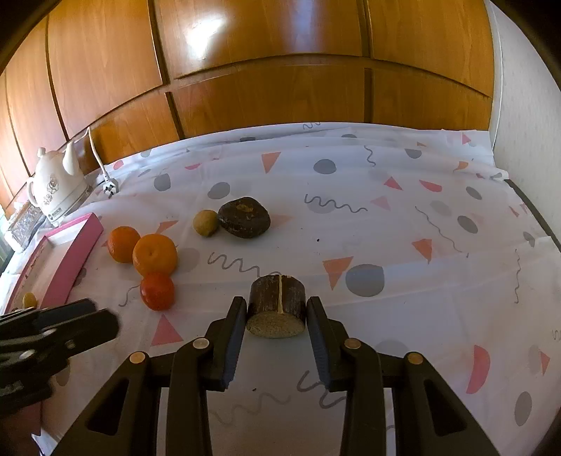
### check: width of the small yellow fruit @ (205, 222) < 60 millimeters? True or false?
true

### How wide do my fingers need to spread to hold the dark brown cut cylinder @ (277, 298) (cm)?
approx. 3.1 centimeters

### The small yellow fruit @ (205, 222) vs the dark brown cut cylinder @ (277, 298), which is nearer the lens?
the dark brown cut cylinder

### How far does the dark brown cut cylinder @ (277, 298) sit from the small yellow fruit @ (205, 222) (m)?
approx. 0.119 meters

